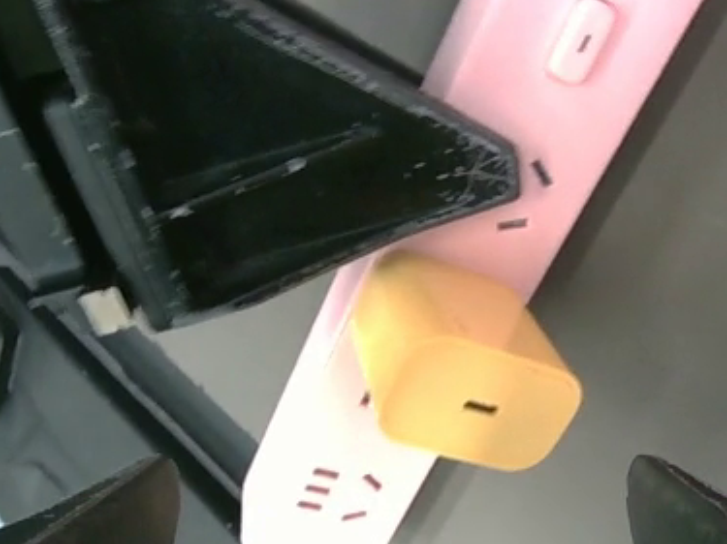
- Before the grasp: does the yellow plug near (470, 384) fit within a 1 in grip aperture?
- No
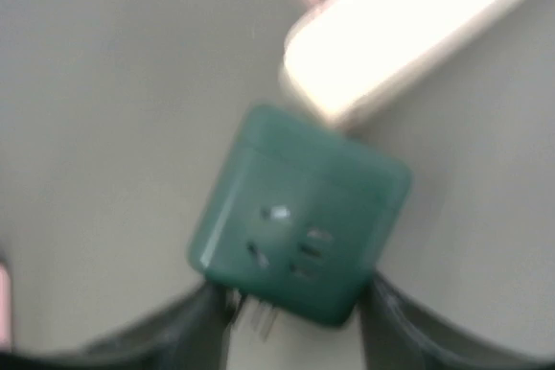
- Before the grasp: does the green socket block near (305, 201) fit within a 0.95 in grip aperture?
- No
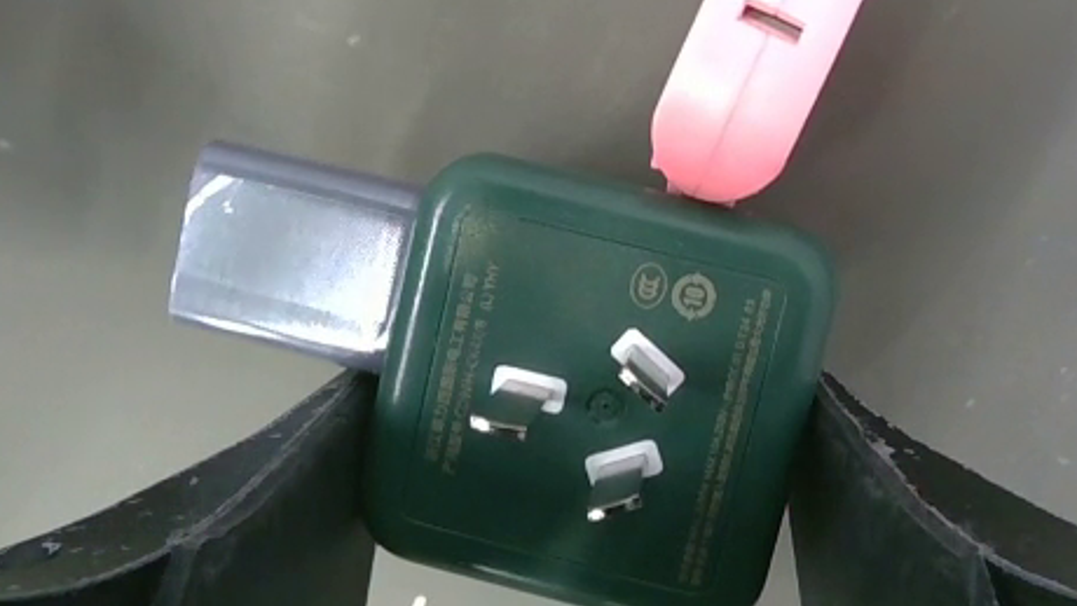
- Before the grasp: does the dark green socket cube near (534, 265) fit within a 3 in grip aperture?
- Yes
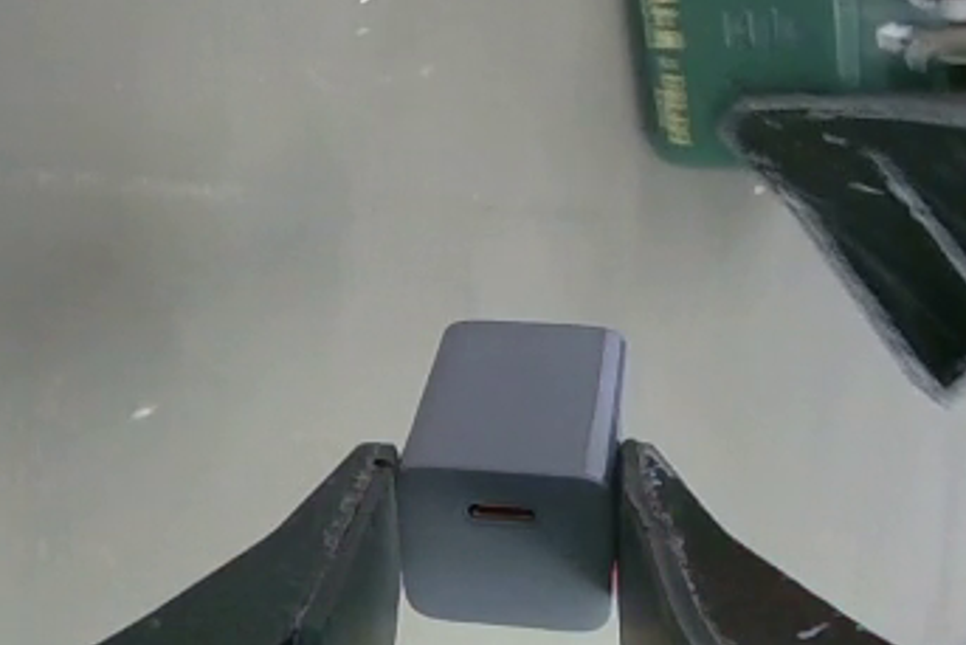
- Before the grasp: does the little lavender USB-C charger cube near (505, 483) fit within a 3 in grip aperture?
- Yes
